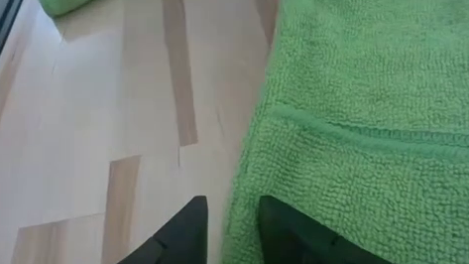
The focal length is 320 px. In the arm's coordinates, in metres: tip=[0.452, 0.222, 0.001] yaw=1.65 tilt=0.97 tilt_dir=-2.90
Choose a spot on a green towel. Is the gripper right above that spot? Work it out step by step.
Green towel: at (381, 146)
Spot straight below the gripper: (235, 209)
Offset right in the picture ≈ 0.054 m
Offset up in the picture ≈ 0.021 m
Picture right, in the arm's axes = (cos(yaw), sin(yaw)) = (cos(1.65), sin(1.65)) = (-0.079, 0.997)
Picture up, in the arm's axes = (-sin(yaw), cos(yaw)) = (-0.997, -0.079)
Move = offset right × picture right + offset up × picture up = 0.054 × (-0.079, 0.997) + 0.021 × (-0.997, -0.079) = (-0.025, 0.052) m
Goal = tip + move = (0.452, 0.222) + (-0.025, 0.052) = (0.427, 0.274) m
Length of the move = √((-0.025)² + 0.052²) = 0.058 m
Lined up (within 0.02 m)? 0.058 ≥ 0.02, so no
